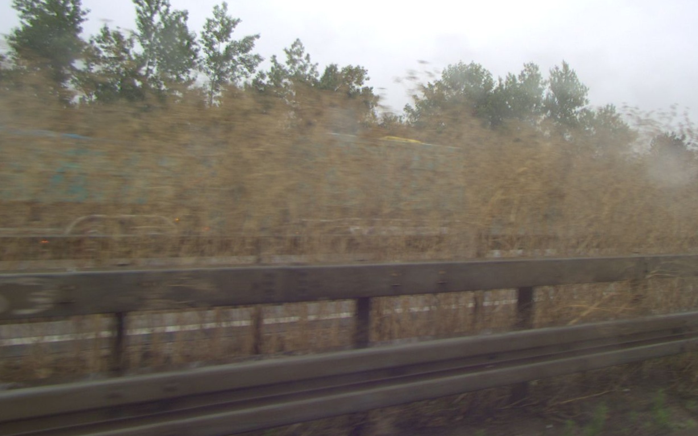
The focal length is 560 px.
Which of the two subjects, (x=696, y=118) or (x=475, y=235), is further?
(x=696, y=118)

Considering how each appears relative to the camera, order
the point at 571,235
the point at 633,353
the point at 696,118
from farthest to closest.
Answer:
1. the point at 696,118
2. the point at 571,235
3. the point at 633,353

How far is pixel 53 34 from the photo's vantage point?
134 inches

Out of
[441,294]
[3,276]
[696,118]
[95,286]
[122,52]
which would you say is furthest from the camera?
[696,118]

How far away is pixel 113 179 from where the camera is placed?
317 cm

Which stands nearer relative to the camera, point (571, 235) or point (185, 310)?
point (185, 310)

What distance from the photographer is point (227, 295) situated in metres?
2.83

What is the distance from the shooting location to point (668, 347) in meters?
4.19

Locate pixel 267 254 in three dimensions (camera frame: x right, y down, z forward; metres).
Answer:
(-0.48, 0.21, 3.37)

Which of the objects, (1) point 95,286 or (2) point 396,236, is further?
(2) point 396,236

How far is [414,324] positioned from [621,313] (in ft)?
4.40

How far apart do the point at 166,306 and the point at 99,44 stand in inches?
71.3

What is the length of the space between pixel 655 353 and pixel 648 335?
0.22m

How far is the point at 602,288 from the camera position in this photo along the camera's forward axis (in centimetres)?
473

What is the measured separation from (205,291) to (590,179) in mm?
3913

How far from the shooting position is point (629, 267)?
4.30 meters

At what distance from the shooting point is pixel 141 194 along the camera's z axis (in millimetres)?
3344

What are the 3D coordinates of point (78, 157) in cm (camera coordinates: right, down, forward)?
(-130, -28, 275)

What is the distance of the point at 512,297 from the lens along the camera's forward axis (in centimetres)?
478

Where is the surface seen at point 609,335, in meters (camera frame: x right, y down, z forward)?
(1.79, 0.77, 3.78)

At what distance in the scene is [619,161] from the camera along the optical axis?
4816 mm

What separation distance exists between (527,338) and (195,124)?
243 cm

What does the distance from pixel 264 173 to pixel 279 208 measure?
21cm
